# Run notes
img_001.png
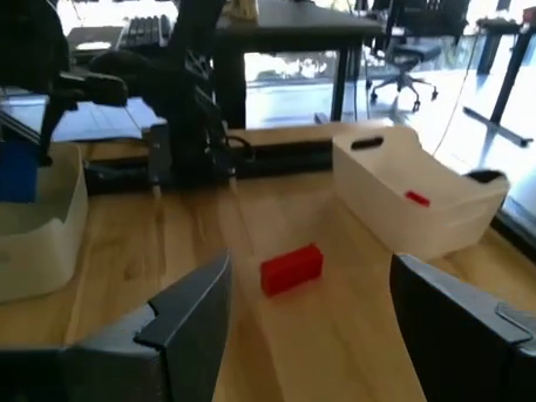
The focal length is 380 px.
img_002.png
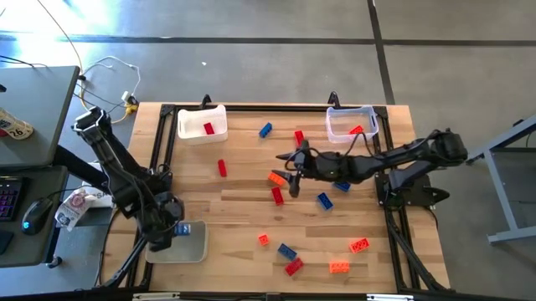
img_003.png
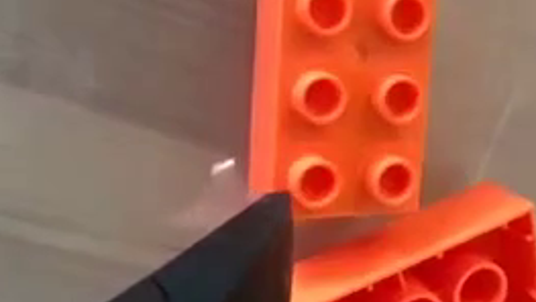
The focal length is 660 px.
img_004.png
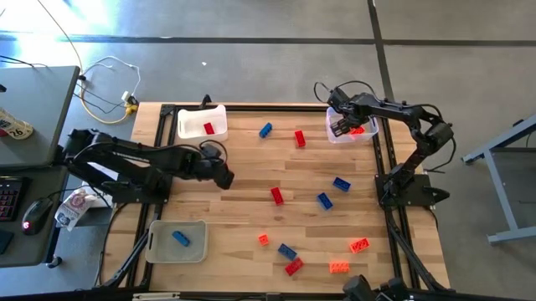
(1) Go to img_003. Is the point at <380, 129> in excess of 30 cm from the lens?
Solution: No
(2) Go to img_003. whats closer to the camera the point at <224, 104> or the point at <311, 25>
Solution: The point at <311, 25> is nearer the lens.
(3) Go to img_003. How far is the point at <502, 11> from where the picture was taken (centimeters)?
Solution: I'd say 16.1 cm.
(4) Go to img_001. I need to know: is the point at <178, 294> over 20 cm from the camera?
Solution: No
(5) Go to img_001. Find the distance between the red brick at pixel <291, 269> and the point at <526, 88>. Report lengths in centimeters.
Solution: They're about 442.1 cm apart.
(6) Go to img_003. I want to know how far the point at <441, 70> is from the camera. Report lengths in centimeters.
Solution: It's about 16.2 cm away.
